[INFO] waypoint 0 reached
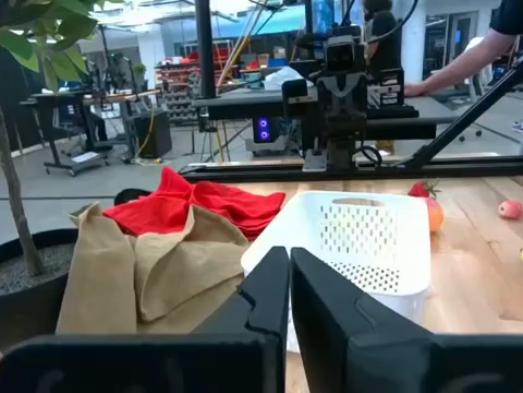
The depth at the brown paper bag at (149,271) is thirty-two centimetres.
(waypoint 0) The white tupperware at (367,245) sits forty-one centimetres from the camera.
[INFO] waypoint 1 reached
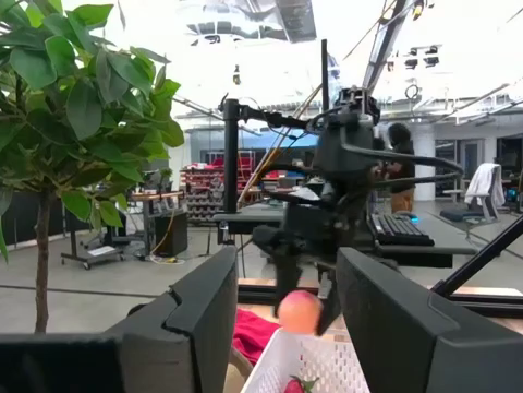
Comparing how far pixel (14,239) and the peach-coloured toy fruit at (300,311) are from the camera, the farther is pixel (14,239).
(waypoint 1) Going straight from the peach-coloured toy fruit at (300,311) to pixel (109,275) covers three hundred thirty centimetres.
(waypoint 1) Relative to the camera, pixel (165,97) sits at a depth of thirty-two centimetres.
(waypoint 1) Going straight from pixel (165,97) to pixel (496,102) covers four hundred ninety-three centimetres.
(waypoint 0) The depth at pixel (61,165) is three hundred forty-two centimetres.
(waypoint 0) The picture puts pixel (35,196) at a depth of three hundred one centimetres.
